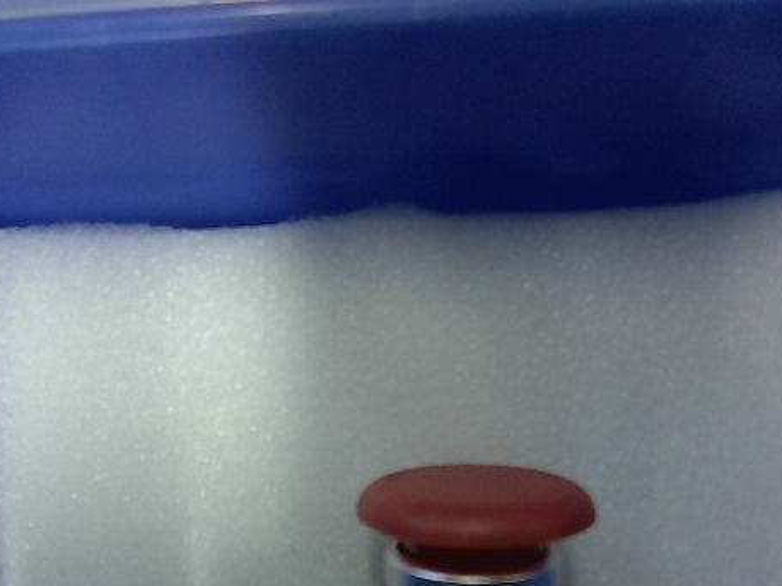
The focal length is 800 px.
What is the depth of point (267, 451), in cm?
17.8
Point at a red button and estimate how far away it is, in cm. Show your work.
Pixel: (449, 511)
Edge pixels: (359, 517), (595, 517)
Span in pixels = 595 - 359 = 236 px
True span ≈ 4.8 cm
Depth = focal length · true span / span in pixels = 800 · 4.8 / 236 = 16.3 cm
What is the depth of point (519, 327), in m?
0.173
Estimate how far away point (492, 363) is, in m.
0.174
